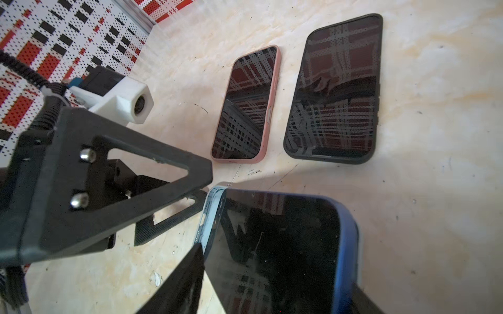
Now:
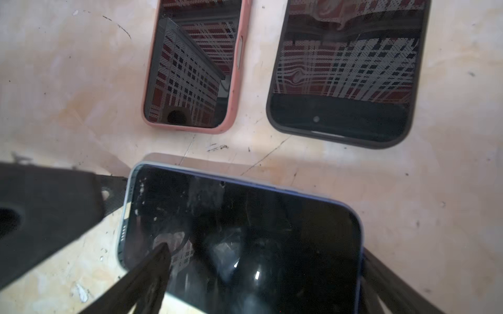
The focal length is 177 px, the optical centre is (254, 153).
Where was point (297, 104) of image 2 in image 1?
[302, 139]
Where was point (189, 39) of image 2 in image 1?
[240, 111]
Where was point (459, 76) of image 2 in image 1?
[411, 114]
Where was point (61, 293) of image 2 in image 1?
[144, 279]
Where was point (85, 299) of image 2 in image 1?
[158, 284]
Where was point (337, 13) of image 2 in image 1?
[324, 88]
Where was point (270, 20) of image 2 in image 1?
[287, 95]
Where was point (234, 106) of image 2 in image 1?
[264, 144]
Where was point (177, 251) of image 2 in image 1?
[224, 239]
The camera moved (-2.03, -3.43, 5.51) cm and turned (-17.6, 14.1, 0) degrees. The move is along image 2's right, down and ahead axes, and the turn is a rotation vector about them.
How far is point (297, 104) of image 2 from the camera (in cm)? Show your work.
Match in image 1: (302, 139)
Lens distortion: small
With the camera's turn undone = (302, 139) rotated by (17.6, -14.1, 0) degrees = (259, 82)
Disparity in x = 259 - 297 = -38 px
Pixels from centre = 259 - 254 = 5 px
Depth = (focal length × move right - pixels from centre × move ahead) / disparity = (177 × (-2.03) - 5 × 5.51) / (-38) = (-359.31 - 27.55) / (-38) = -386.86 / (-38) = 10.2 cm
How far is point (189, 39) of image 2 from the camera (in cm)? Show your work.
Match in image 1: (240, 111)
Lens distortion: small, but non-square pixels can throw off triangulation
Depth by eye ≈ 12.6 cm
